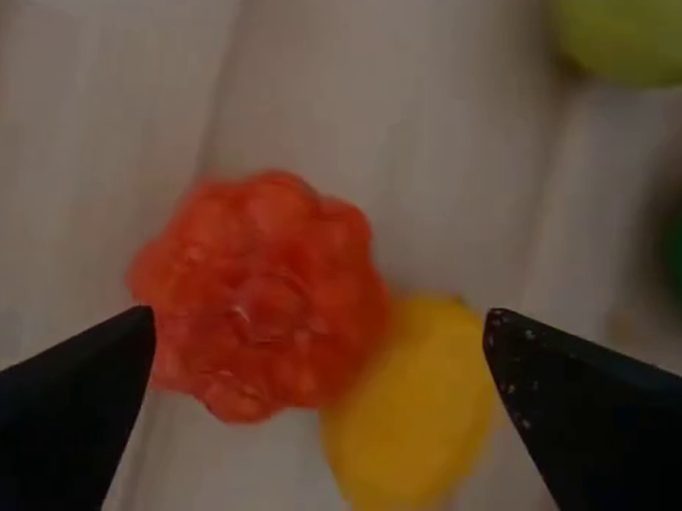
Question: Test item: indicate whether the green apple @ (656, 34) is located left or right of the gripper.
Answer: right

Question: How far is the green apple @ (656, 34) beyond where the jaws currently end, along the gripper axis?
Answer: approx. 0.060m

